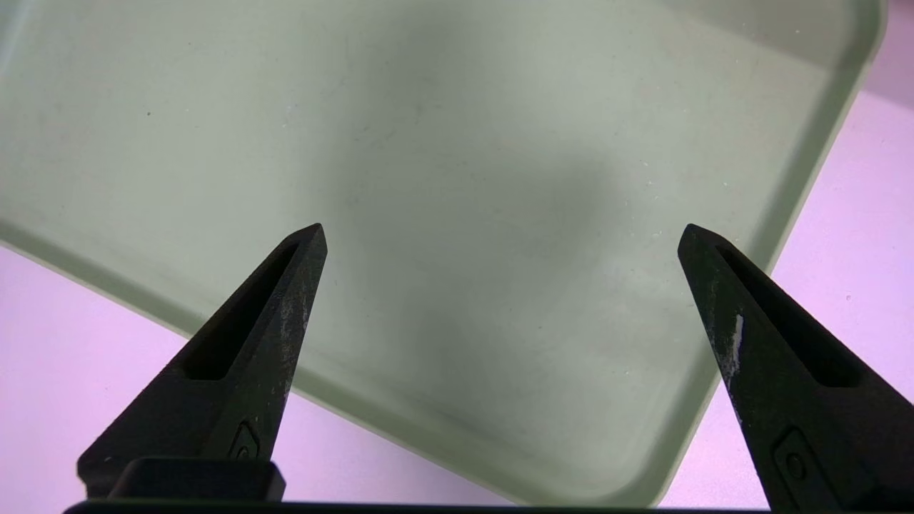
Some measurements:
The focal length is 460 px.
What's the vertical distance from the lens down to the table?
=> approximately 0.214 m
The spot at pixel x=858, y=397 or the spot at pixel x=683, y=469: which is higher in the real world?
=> the spot at pixel x=858, y=397
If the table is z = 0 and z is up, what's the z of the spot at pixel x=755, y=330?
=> approximately 0.124 m
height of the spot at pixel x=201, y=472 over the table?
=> approximately 0.161 m
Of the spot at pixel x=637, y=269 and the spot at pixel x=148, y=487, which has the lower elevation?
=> the spot at pixel x=637, y=269
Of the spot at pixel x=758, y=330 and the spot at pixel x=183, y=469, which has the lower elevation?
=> the spot at pixel x=758, y=330
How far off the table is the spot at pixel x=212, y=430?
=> approximately 0.154 m
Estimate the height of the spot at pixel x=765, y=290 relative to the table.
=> approximately 0.118 m
